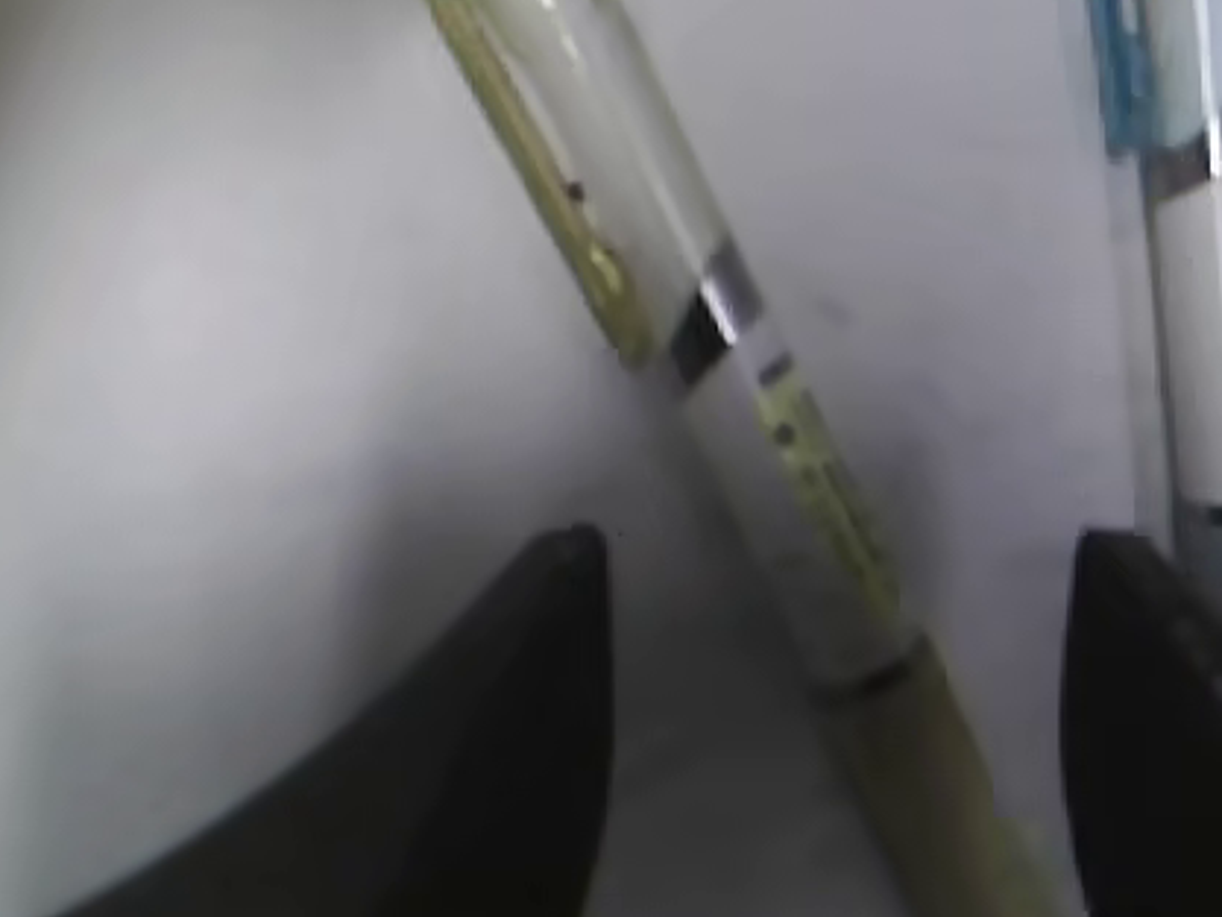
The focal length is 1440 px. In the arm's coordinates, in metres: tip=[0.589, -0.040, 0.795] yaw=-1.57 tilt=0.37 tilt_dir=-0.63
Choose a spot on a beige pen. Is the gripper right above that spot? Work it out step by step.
Beige pen: at (722, 394)
Going straight down, the gripper lands at: (790, 600)
Gap right in the image ≈ -0.007 m
Gap up in the image ≈ 0.020 m
Image right, in the arm's axes = (cos(yaw), sin(yaw)) = (cos(-1.57), sin(-1.57)) = (0.001, -1.000)
Image up, in the arm's axes = (-sin(yaw), cos(yaw)) = (1.000, 0.001)
Move = gap right * image right + gap up * image up = -0.007 * (0.001, -1.000) + 0.020 * (1.000, 0.001) = (0.020, 0.007) m
New position = tip + move = (0.589, -0.040) + (0.020, 0.007) = (0.609, -0.033) m
Distance to move = sqrt(0.020^2 + 0.007^2) = 0.021 m
Lined up (within 0.02 m)? 0.021 >= 0.02, so no
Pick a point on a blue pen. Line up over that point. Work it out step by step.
Blue pen: at (1194, 227)
Going straight down, the gripper lands at: (790, 600)
Gap right in the image ≈ 0.043 m
Gap up in the image ≈ 0.036 m
Image right, in the arm's axes = (cos(yaw), sin(yaw)) = (cos(-1.57), sin(-1.57)) = (0.001, -1.000)
Image up, in the arm's axes = (-sin(yaw), cos(yaw)) = (1.000, 0.001)
Move = gap right * image right + gap up * image up = 0.043 * (0.001, -1.000) + 0.036 * (1.000, 0.001) = (0.036, -0.043) m
New position = tip + move = (0.589, -0.040) + (0.036, -0.043) = (0.625, -0.083) m
Distance to move = sqrt(0.036^2 + (-0.043)^2) = 0.056 m
Lined up to begin with (within 0.02 m)? 0.056 >= 0.02, so no
